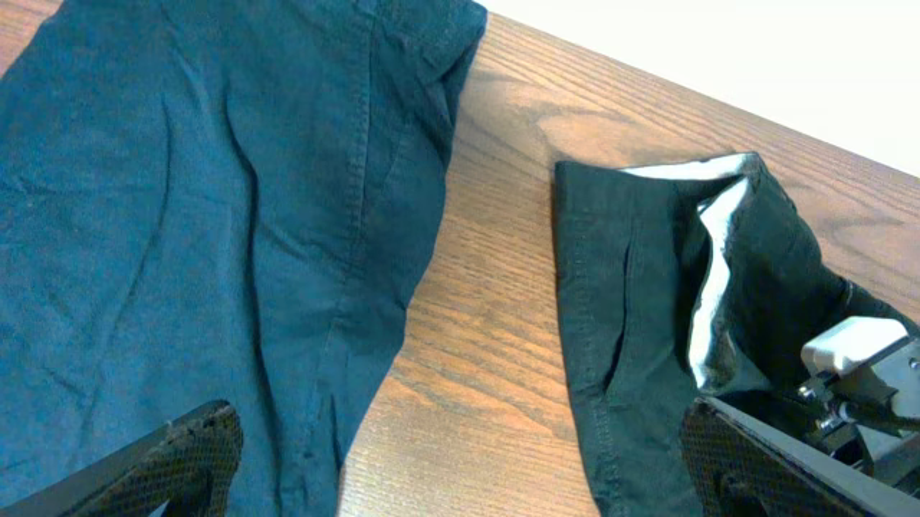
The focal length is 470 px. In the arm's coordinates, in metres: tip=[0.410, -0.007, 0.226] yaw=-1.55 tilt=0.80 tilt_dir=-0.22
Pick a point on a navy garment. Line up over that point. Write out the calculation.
Navy garment: pixel (227, 127)
Spot straight below the gripper: (375, 415)
Gap right in the image ≈ -0.100 m
Gap up in the image ≈ 0.156 m
Image right, in the arm's axes = (cos(yaw), sin(yaw)) = (cos(-1.55), sin(-1.55)) = (0.021, -1.000)
Image up, in the arm's axes = (-sin(yaw), cos(yaw)) = (1.000, 0.021)
Move = gap right × image right + gap up × image up = -0.100 × (0.021, -1.000) + 0.156 × (1.000, 0.021) = (0.154, 0.103) m
Goal = tip + move = (0.410, -0.007) + (0.154, 0.103) = (0.564, 0.096) m
Distance to move = √(0.154² + 0.103²) = 0.185 m
Already lined up (within 0.02 m)? 0.185 ≥ 0.02, so no
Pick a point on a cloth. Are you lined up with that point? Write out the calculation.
Cloth: pixel (700, 292)
Spot straight below the gripper: (375, 415)
Gap right in the image ≈ 0.252 m
Gap up in the image ≈ 0.096 m
Image right, in the arm's axes = (cos(yaw), sin(yaw)) = (cos(-1.55), sin(-1.55)) = (0.021, -1.000)
Image up, in the arm's axes = (-sin(yaw), cos(yaw)) = (1.000, 0.021)
Move = gap right × image right + gap up × image up = 0.252 × (0.021, -1.000) + 0.096 × (1.000, 0.021) = (0.101, -0.250) m
Goal = tip + move = (0.410, -0.007) + (0.101, -0.250) = (0.511, -0.257) m
Distance to move = √(0.101² + (-0.250)²) = 0.270 m
Lined up (within 0.02 m)? 0.270 ≥ 0.02, so no
